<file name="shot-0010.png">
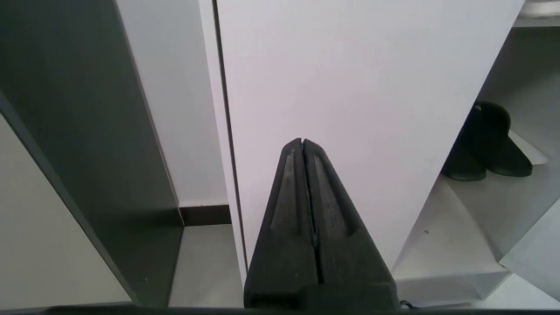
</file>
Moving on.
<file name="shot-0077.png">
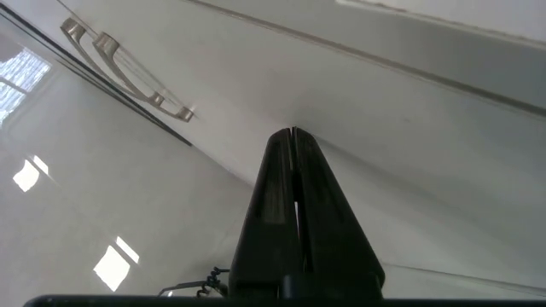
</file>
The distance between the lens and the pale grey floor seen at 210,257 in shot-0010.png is 26.1 in.
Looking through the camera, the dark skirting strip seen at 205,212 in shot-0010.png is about 27.5 in away.
